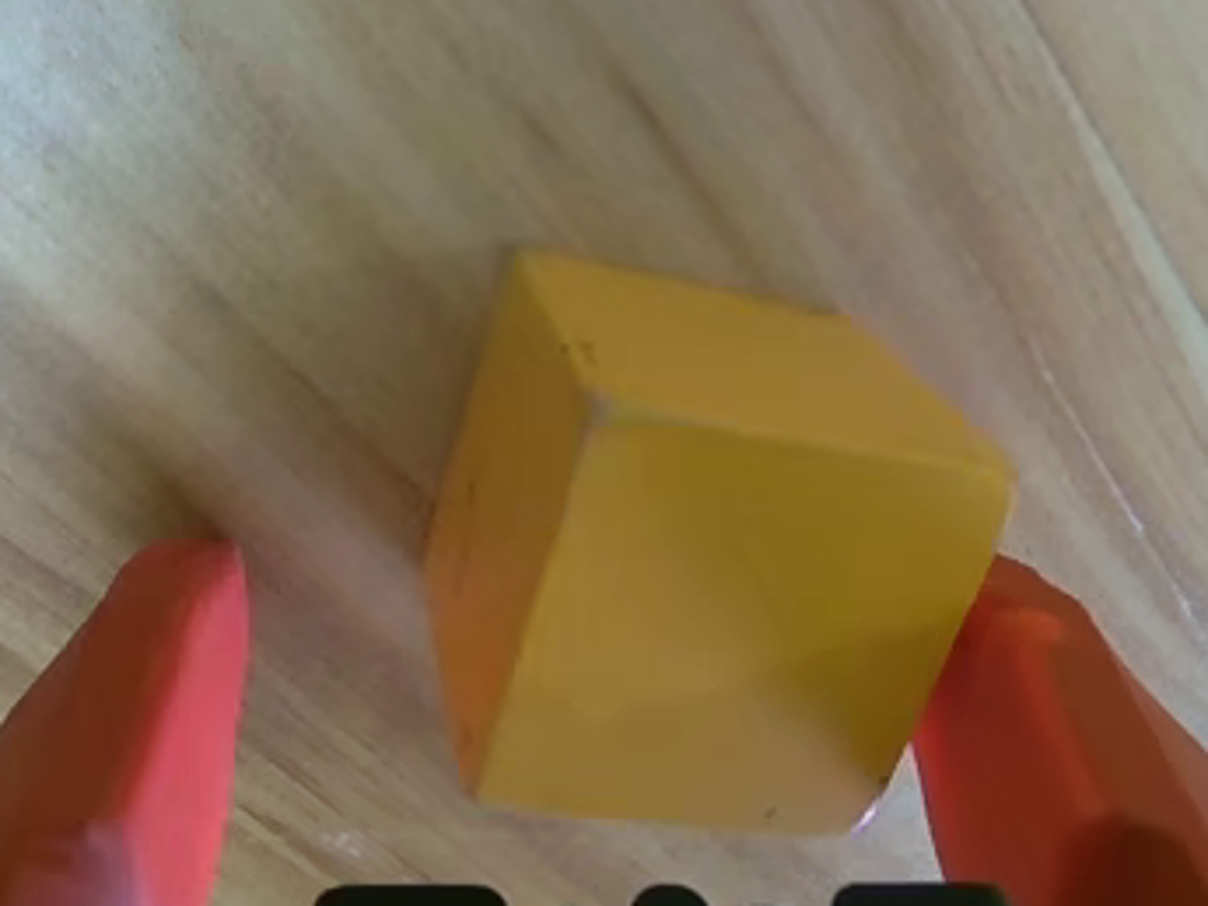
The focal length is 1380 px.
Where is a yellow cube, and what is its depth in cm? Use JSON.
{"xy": [712, 536], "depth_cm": 10.9}
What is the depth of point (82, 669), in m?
0.12
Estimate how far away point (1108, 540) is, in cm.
16.8
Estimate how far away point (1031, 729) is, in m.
0.12
